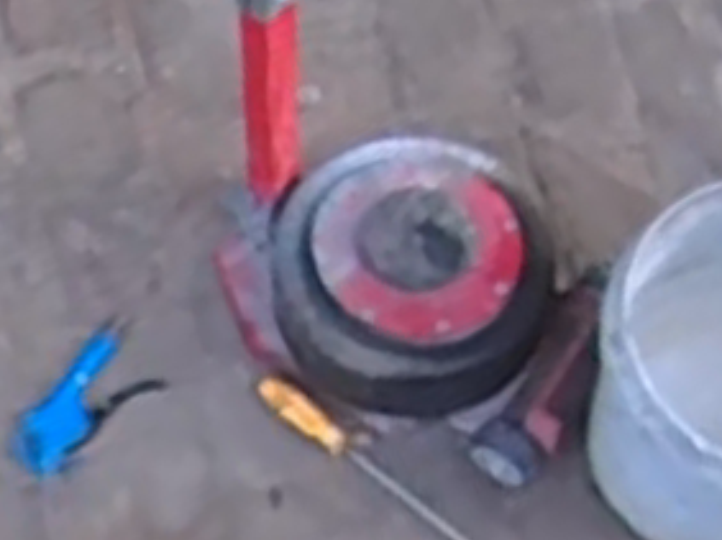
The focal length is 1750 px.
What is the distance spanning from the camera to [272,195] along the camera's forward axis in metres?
1.555

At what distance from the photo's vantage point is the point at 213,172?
5.471 feet

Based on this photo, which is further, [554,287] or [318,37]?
[318,37]

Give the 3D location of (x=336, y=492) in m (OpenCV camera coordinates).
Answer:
(-0.021, 0.193, 1.520)

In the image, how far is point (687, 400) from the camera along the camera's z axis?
5.430 ft

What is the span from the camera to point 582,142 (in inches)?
67.43

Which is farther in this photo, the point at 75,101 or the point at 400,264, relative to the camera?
the point at 75,101

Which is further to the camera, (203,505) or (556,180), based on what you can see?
(556,180)

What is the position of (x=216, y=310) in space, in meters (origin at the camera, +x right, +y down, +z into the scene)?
(-0.132, 0.037, 1.599)

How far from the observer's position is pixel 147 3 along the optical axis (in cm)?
174.9

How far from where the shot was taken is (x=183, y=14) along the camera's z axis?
174.5cm

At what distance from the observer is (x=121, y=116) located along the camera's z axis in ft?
5.567

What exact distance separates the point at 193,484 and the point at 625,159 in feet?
1.744

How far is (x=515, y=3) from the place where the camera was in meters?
1.780

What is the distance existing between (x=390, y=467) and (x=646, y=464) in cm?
24.2

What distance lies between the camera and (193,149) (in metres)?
1.675

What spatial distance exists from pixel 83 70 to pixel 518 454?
58.5 centimetres

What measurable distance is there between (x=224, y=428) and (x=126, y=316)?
0.141 metres

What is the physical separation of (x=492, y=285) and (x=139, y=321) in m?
0.326

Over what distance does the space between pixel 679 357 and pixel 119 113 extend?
58.5cm

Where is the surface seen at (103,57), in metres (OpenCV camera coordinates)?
(-0.255, -0.211, 1.727)
